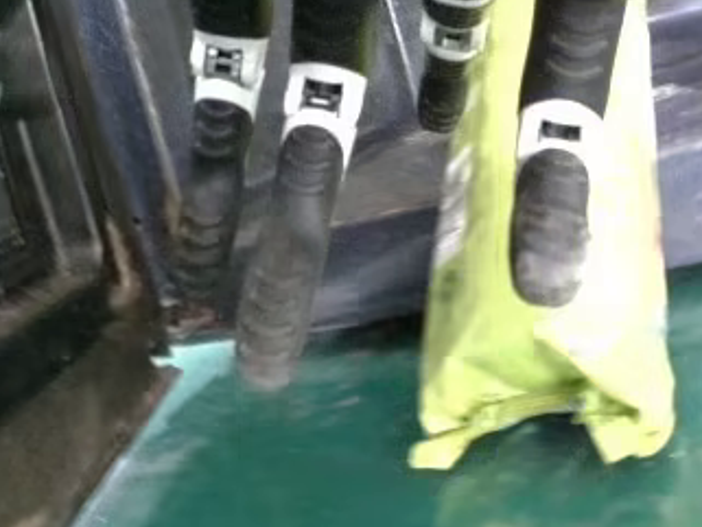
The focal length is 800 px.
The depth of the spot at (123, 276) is 0.267 metres.
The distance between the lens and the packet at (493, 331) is 0.172 metres.
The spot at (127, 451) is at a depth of 0.242 metres.
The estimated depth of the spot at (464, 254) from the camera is 0.187 metres.
